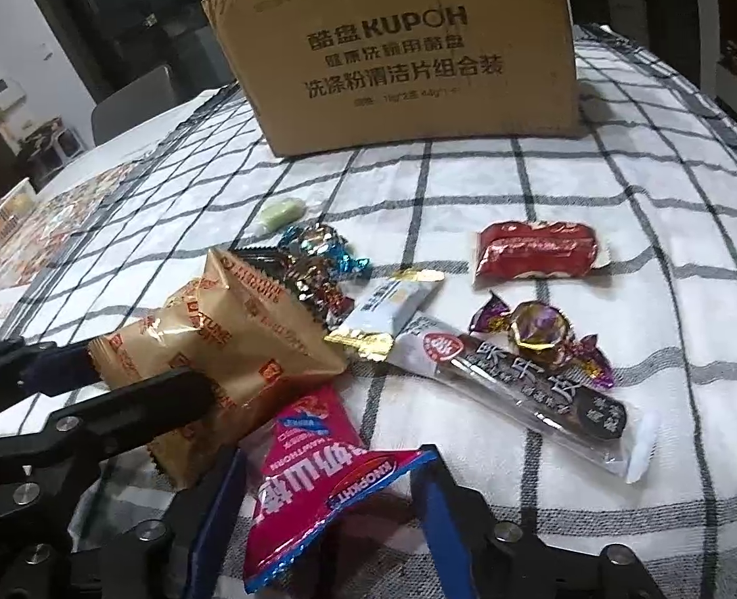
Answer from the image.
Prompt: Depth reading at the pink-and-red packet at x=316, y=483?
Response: approx. 9 cm

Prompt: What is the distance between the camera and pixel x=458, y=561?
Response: approx. 7 cm

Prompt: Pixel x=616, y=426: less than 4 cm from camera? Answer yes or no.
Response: no

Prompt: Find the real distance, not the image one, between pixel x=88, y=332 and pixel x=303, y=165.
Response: approx. 20 cm

